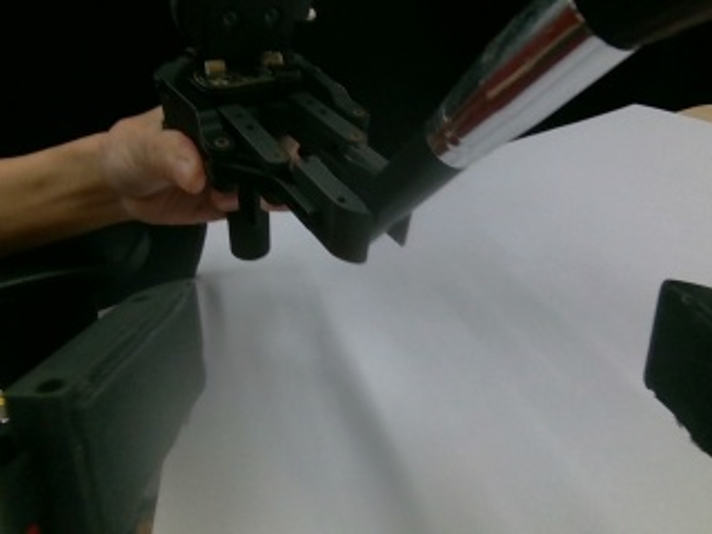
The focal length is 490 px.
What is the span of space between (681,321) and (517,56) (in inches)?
2.31

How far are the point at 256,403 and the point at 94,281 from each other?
0.171 meters

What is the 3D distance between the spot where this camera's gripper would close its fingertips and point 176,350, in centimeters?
5.4

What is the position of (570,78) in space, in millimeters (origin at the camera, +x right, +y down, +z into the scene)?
(42, -37, 92)

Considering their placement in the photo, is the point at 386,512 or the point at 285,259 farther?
the point at 285,259

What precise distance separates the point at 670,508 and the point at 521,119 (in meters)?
0.166

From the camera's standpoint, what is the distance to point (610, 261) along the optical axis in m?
0.306

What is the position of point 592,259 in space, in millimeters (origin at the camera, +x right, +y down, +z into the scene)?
(158, -5, 313)

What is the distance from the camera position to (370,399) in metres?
0.259

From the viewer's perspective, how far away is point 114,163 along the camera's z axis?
0.267m

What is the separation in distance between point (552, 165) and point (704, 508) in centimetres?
33.1

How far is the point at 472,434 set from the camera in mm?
224

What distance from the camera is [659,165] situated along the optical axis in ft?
1.302

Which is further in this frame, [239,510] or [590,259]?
[590,259]

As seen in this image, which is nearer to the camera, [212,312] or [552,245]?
[552,245]

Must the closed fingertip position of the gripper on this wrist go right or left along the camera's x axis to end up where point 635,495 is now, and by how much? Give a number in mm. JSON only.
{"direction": "right", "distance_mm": 95}

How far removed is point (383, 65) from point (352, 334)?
0.747 m

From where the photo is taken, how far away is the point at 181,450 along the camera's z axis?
10.20 inches

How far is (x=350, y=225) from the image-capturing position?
6.34 inches

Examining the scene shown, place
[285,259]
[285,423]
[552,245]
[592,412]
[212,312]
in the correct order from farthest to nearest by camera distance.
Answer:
[285,259] > [212,312] > [552,245] > [285,423] > [592,412]

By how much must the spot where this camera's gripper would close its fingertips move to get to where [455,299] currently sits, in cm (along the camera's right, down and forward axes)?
(5.0, 1.5, 20.0)

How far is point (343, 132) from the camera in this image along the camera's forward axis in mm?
201

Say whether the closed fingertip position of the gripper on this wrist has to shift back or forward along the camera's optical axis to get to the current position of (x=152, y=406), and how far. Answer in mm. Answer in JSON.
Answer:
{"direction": "back", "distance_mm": 38}

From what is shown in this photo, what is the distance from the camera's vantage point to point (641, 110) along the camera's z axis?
1.663ft

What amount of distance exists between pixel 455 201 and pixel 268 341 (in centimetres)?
21.0

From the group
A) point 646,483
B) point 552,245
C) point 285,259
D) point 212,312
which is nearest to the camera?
point 646,483

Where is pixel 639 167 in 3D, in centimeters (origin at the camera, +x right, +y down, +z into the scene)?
(24.4, -8.5, 40.2)
